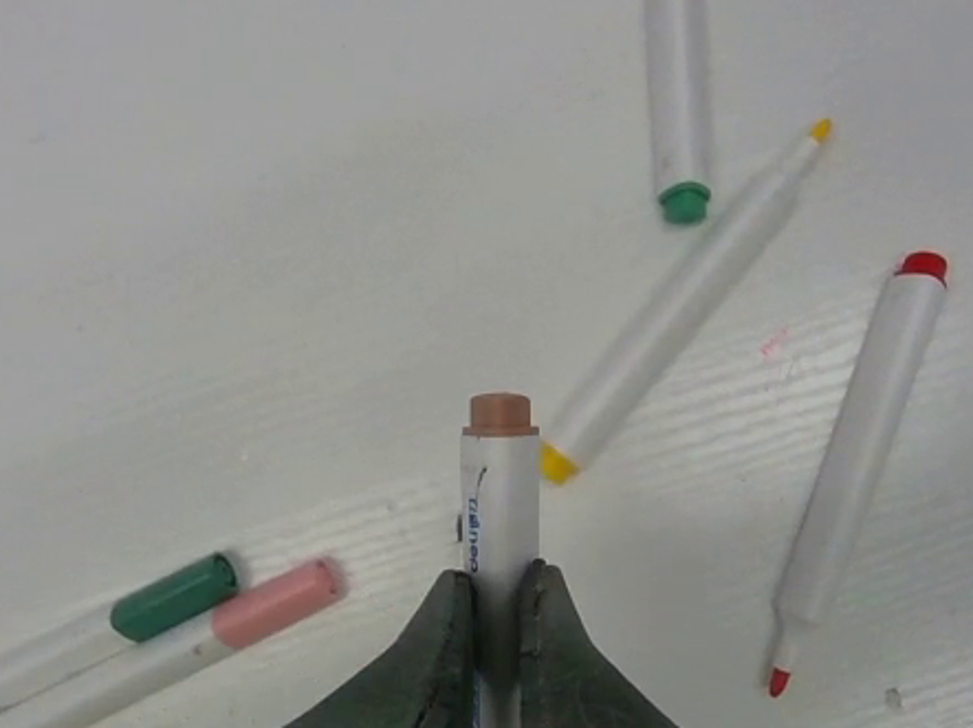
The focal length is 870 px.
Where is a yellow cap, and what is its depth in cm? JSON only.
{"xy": [558, 469], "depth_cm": 21.5}
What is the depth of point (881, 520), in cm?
21.2
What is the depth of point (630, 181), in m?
0.223
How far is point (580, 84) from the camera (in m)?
0.225
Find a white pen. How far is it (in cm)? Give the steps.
Location: (910, 304)
Edges: (769, 690), (928, 252)
Span in pixels = sqrt((928 - 769)^2 + (690 - 252)^2) = 466 px
Actual span ≈ 11.3 cm
Distance from the camera = focal length * actual span / span in pixels = 870 * 11.3 / 466 = 21.1 cm
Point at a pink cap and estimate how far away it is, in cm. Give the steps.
Location: (282, 601)
Edges: (214, 634), (338, 576)
Span in pixels = sqrt((338 - 214)^2 + (634 - 576)^2) = 137 px
Actual span ≈ 3.4 cm
Distance from the camera = focal length * actual span / span in pixels = 870 * 3.4 / 137 = 21.6 cm
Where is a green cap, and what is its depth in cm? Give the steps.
Location: (201, 586)
Edges: (115, 629), (233, 570)
Span in pixels = sqrt((233 - 115)^2 + (629 - 570)^2) = 132 px
Actual span ≈ 3.3 cm
Distance from the camera = focal length * actual span / span in pixels = 870 * 3.3 / 132 = 21.8 cm
